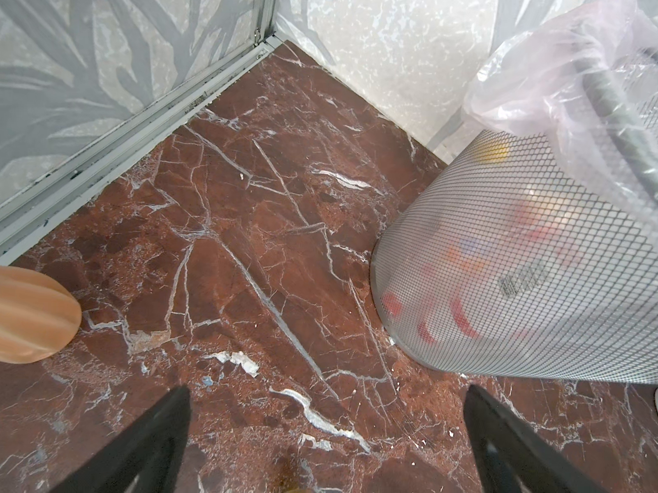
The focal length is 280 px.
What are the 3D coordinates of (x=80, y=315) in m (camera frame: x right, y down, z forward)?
(-0.213, 0.055, 0.234)

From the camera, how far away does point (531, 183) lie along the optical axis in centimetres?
18.1

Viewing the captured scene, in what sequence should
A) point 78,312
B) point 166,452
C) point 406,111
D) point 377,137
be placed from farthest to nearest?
point 406,111 → point 377,137 → point 78,312 → point 166,452

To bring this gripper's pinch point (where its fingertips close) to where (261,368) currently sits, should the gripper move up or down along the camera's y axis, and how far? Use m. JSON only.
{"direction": "down", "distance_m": 0.069}

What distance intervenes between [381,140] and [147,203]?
377 mm

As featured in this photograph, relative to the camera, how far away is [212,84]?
1.320ft

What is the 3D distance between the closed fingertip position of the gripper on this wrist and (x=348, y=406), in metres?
0.24

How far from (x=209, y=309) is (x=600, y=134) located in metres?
0.32

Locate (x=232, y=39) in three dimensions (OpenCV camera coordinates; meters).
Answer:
(-0.172, -0.346, 0.491)

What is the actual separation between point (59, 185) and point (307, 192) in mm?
281

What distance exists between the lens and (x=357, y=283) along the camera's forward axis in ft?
1.21

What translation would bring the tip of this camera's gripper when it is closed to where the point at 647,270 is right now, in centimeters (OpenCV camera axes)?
(16.2, -4.0, 4.6)

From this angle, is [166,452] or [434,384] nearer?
[166,452]

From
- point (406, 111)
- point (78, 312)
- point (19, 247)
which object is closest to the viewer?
point (78, 312)

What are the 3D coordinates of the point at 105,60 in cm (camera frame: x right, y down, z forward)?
(-25.4, -19.8, 31.1)

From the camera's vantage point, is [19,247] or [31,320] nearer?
[31,320]

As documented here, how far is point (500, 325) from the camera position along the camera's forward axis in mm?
227

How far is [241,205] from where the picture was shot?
34.8 centimetres

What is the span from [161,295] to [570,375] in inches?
14.61

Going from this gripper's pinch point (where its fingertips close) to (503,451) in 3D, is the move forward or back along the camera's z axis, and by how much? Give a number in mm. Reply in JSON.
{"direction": "back", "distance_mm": 19}

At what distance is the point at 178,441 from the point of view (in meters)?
0.09

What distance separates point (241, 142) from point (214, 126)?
0.04 meters

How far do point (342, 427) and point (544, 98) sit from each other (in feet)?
1.02

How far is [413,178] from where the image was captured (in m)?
0.49

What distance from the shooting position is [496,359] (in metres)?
0.26

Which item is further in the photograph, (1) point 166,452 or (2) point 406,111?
(2) point 406,111

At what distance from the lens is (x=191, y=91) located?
0.44 m
